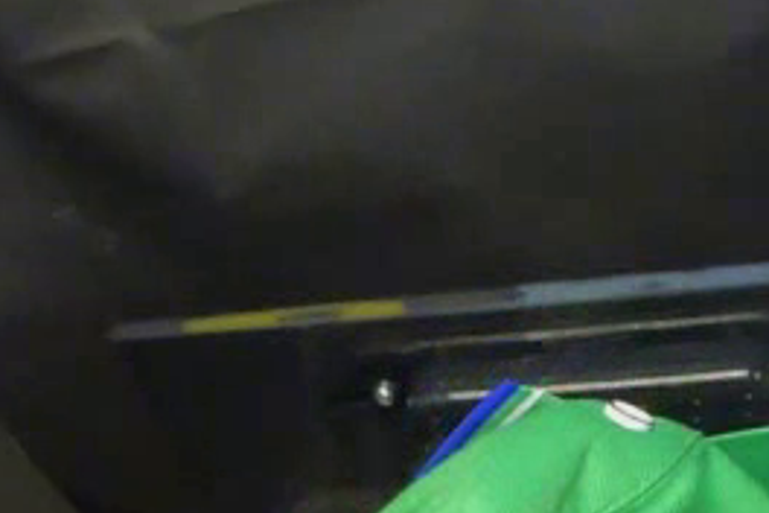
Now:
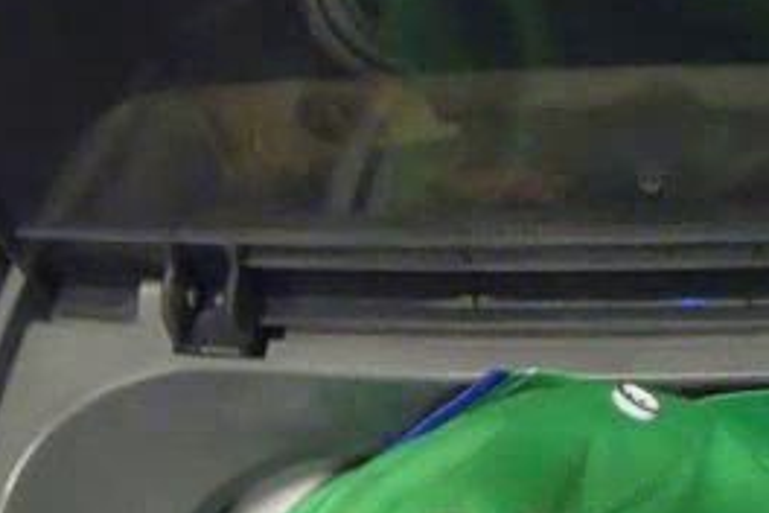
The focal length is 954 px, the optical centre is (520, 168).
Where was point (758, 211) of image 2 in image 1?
out of view
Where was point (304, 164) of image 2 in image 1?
out of view
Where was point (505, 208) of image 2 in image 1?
out of view
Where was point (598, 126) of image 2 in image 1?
hidden
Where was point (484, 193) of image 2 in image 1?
out of view
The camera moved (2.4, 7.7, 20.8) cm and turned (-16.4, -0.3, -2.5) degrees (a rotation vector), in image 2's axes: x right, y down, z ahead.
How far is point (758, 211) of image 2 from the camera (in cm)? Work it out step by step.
Same point in image 1: out of view, so can't triangulate
Depth by eye ≈ 23.2 cm
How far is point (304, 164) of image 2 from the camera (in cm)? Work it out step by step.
Same point in image 1: out of view, so can't triangulate
Depth by eye ≈ 23.4 cm
